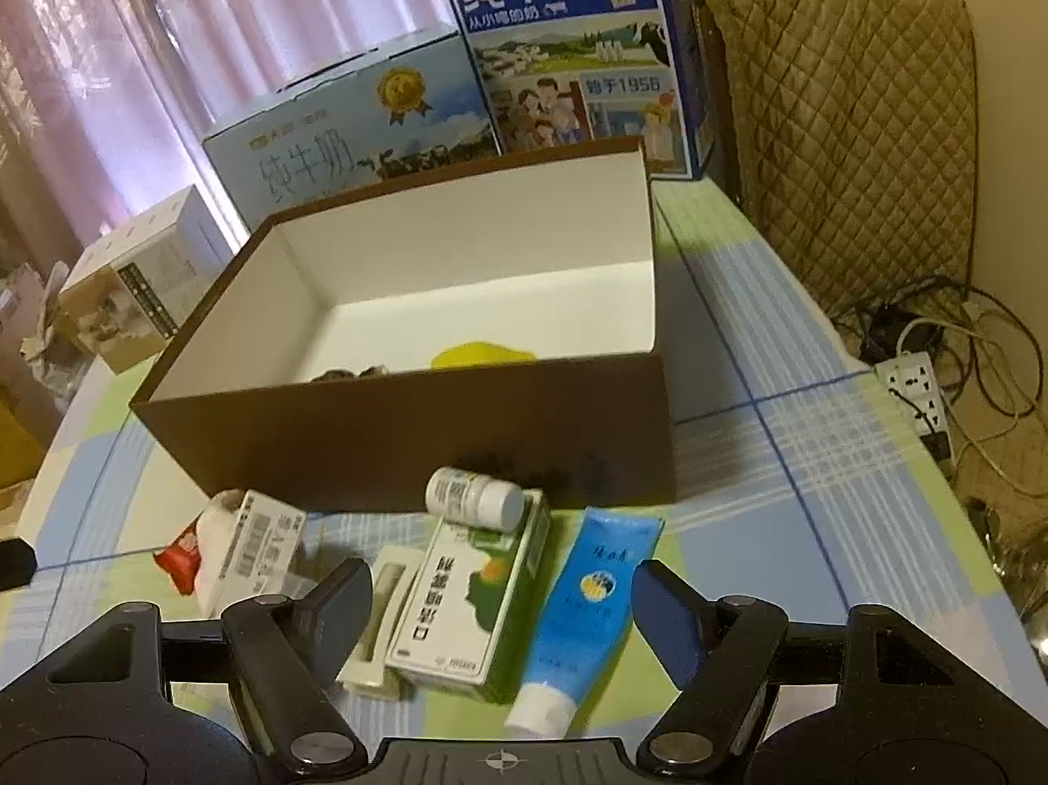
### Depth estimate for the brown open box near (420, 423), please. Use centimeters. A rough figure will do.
31cm from the camera.

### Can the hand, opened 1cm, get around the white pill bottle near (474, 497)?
No

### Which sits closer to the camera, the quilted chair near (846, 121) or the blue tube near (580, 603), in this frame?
The blue tube, by the look of it.

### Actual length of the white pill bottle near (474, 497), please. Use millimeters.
I'd say 51mm.

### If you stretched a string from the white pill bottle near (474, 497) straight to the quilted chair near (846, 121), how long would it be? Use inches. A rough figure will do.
I get 26in.

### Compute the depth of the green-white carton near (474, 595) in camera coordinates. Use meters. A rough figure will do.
That's 0.30m.

